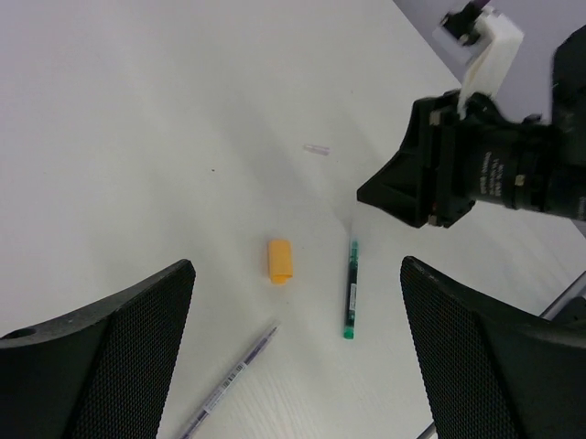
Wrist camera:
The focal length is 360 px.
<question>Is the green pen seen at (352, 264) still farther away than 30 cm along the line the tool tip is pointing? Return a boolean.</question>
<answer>false</answer>
